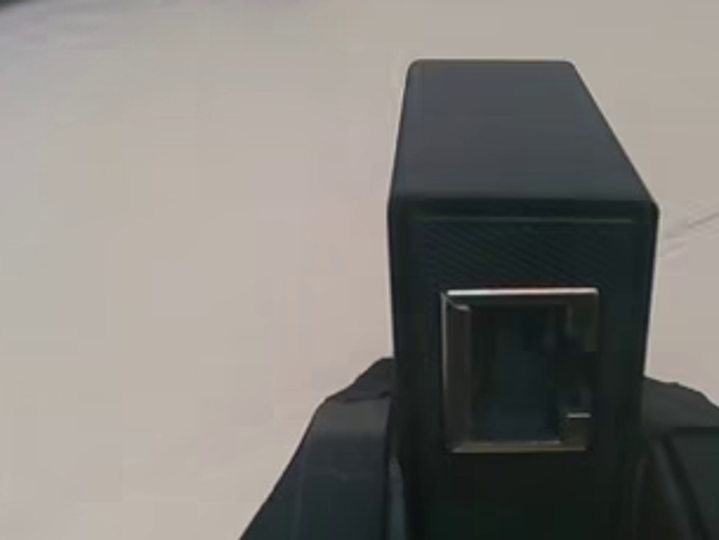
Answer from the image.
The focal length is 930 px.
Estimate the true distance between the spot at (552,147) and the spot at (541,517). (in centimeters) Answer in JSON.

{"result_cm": 3.1}

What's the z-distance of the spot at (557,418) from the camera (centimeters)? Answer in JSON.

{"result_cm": 7.2}

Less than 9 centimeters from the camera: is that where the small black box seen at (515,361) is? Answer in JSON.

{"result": true}

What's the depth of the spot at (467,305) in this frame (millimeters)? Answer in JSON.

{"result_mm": 70}

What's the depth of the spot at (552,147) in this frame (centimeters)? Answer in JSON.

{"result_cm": 7.9}

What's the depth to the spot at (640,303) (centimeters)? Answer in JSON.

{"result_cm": 7.0}

